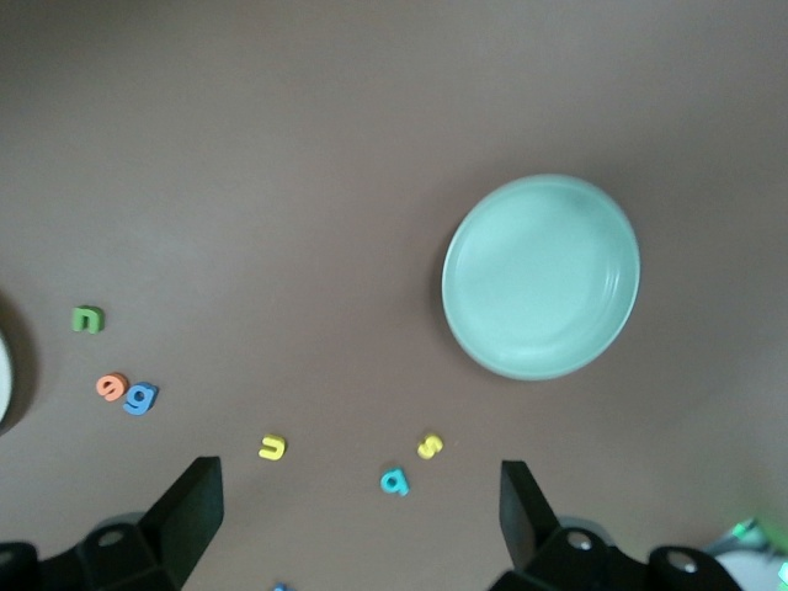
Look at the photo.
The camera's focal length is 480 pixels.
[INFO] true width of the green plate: 19.7 cm
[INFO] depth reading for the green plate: 48.2 cm
